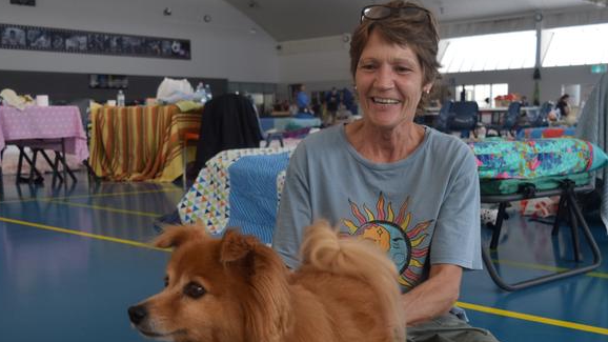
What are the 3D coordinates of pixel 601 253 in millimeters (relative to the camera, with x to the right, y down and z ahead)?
(1940, 536, 3718)

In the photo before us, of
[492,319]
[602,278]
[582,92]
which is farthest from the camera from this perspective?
[582,92]

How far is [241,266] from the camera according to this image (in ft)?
3.69

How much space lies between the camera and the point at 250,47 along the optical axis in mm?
25691

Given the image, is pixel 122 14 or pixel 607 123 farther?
pixel 122 14

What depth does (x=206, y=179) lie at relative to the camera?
4.29 metres

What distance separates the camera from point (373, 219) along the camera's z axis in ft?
5.00

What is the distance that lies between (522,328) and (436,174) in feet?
4.23

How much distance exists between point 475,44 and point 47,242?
20733mm

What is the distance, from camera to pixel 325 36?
83.0 feet

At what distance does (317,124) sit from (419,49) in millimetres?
9460

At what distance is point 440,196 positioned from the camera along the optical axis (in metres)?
1.49

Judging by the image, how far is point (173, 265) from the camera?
1.21m

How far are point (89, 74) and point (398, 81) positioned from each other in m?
20.2

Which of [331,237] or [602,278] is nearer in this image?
[331,237]

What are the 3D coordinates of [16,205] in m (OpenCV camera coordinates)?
(-3.10, 0.37, 6.21)

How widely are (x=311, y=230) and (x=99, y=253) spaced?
306 cm

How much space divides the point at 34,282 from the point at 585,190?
3.29 metres

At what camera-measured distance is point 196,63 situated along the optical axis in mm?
23320

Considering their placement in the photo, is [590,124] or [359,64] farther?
[590,124]

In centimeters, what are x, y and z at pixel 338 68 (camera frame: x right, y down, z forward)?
(150, -446, 2499)

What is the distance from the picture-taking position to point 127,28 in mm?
20886

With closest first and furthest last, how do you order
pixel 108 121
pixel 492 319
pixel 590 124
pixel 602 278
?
pixel 492 319
pixel 602 278
pixel 590 124
pixel 108 121
